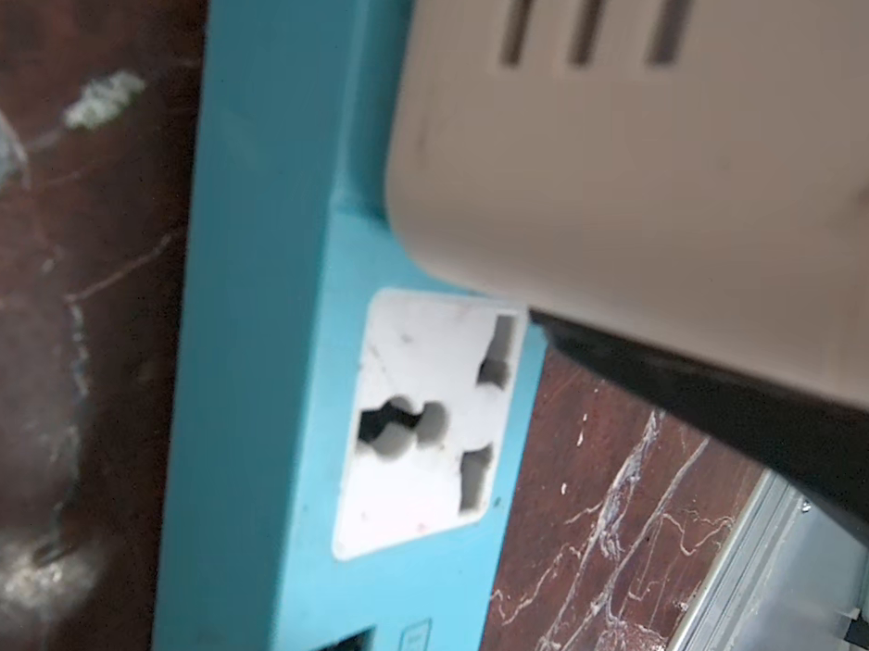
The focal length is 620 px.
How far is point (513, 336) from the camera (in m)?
0.093
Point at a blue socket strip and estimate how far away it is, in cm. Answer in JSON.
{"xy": [284, 344], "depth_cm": 7.4}
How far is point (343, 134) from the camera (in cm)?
6.6
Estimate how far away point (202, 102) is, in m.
0.081
